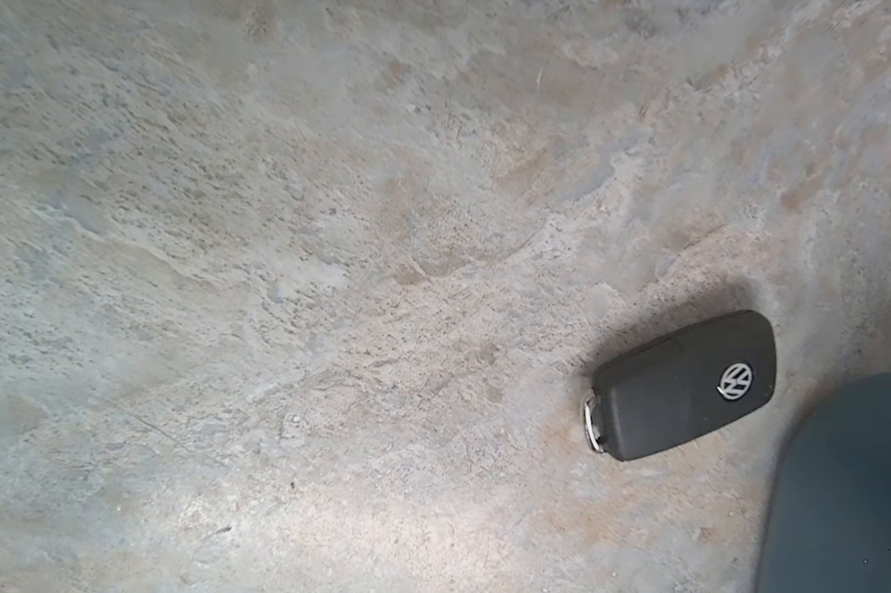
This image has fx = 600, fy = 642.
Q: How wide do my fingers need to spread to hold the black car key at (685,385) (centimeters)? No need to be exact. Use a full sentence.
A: Measured across, the black car key at (685,385) comes to 3 centimeters.
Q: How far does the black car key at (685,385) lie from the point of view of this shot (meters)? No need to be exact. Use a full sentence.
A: Measured from the camera, the black car key at (685,385) is 0.19 meters away.
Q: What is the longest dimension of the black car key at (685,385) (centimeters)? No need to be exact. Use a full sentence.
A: A ruler laid along the black car key at (685,385) would read about 7 centimeters.
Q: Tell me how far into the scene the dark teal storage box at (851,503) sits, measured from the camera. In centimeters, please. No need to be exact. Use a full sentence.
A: The dark teal storage box at (851,503) sits 19 centimeters from the camera.
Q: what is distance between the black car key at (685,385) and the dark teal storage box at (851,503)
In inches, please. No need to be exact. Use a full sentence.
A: The distance from the black car key at (685,385) to the dark teal storage box at (851,503) is 3 inches.
